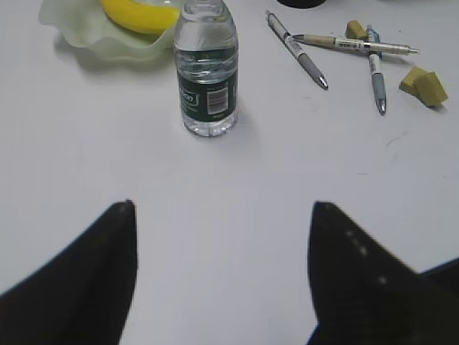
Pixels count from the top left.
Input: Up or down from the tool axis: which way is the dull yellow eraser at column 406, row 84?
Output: To aim directly at the dull yellow eraser at column 406, row 84, the end effector must shift, in its own frame, down.
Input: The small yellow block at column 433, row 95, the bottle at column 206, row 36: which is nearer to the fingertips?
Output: The closer one is the bottle.
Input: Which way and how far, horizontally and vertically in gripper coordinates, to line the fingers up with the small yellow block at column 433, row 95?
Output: The gripper should go 221 mm to the right and 72 mm down.
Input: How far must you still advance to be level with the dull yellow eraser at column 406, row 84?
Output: The dull yellow eraser at column 406, row 84: 363 mm.
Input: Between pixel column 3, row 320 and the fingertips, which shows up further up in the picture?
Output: In the picture, the fingertips appear further up.
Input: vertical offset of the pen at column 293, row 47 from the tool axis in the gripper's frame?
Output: The gripper's vertical error to the pen at column 293, row 47, expressed in its own frame, is 42 mm down.
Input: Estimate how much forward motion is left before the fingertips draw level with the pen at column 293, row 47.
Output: 426 mm or so.
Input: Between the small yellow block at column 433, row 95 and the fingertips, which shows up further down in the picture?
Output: The fingertips are further down in the picture.
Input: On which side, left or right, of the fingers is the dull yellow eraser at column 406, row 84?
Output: Right, that's it.
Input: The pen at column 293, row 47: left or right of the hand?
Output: For the pen at column 293, row 47, it's right.
